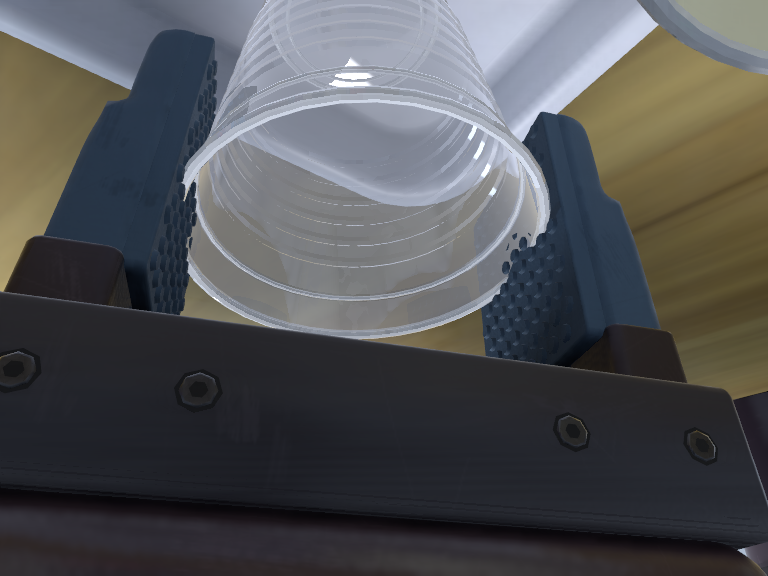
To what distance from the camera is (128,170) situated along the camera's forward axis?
83 millimetres

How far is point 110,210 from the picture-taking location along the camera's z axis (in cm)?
7.9

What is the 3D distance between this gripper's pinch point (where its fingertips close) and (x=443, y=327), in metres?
0.188

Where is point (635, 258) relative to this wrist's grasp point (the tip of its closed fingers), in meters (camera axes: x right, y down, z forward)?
(0.047, 0.025, -0.028)

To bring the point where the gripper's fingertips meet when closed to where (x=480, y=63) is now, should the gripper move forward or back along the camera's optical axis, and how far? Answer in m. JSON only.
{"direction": "forward", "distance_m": 0.046}

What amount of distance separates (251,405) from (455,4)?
0.135m

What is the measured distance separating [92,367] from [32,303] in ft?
0.033

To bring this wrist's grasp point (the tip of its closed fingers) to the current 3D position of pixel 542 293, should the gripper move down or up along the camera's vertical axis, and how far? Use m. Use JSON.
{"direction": "down", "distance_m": 0.031}

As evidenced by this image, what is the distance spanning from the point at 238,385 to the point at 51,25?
5.19 inches

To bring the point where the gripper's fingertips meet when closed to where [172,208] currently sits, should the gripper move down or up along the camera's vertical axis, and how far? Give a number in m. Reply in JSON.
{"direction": "down", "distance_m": 0.019}

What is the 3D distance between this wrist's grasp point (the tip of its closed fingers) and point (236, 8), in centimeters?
6.5

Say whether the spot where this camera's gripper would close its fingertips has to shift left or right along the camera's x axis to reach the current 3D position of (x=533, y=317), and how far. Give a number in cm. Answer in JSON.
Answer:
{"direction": "right", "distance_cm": 3.1}

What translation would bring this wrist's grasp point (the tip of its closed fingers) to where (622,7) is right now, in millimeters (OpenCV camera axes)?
(64, -39, 19)

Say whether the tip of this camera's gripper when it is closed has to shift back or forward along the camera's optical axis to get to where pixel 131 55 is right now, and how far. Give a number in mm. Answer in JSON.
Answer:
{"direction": "forward", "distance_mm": 28}

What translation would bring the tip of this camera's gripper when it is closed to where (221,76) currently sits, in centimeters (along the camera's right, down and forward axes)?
(-4.2, -3.0, 4.1)

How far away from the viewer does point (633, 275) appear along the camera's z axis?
97 millimetres

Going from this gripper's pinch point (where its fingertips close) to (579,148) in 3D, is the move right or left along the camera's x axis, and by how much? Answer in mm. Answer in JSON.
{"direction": "right", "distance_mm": 42}

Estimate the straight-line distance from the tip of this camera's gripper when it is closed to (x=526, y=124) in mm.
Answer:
67

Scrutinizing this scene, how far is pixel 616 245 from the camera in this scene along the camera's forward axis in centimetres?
10.0

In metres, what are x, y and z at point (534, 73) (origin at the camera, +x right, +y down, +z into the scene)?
(0.043, -0.061, 0.167)
